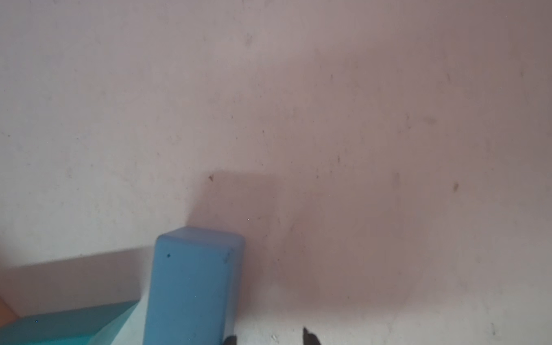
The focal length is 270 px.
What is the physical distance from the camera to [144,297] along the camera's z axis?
0.394ft

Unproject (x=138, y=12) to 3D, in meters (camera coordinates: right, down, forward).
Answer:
(-0.064, -0.069, 0.133)

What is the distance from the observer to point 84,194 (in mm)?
126

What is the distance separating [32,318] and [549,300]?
0.233m

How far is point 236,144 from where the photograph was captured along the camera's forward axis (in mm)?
127

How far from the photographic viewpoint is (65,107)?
0.129 metres

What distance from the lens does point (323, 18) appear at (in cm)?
13.2

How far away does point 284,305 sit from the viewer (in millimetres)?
120

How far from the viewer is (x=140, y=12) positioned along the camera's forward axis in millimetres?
133

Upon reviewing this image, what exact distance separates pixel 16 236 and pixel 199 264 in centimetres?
10.0

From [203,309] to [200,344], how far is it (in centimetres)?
1.2

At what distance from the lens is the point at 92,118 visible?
0.422ft

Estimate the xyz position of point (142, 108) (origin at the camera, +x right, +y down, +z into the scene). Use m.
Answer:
(-0.062, -0.027, 0.129)

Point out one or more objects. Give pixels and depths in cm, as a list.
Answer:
- light blue brick (192, 318): 9.2 cm

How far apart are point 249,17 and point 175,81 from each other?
0.044 meters
